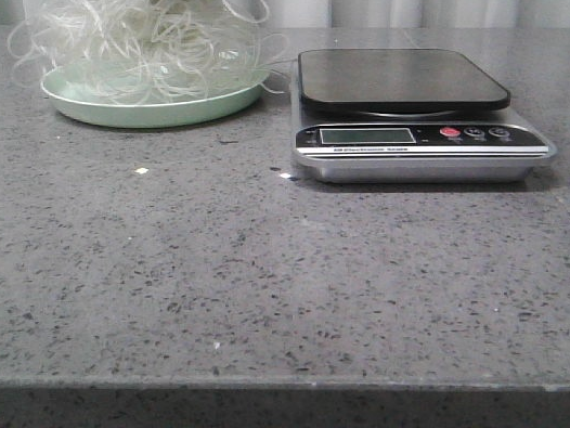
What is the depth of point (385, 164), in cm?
28.4
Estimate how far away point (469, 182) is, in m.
0.30
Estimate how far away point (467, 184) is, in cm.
29.9
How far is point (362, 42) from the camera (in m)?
0.85
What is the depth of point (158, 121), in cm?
37.3
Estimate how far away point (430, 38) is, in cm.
81.5
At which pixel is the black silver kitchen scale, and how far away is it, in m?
(392, 114), 0.340 m
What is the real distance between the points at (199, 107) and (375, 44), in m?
0.52
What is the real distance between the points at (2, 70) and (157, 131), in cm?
58.5
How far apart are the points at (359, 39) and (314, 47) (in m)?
0.11
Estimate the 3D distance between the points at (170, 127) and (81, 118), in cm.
6.5
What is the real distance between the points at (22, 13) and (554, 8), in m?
0.83
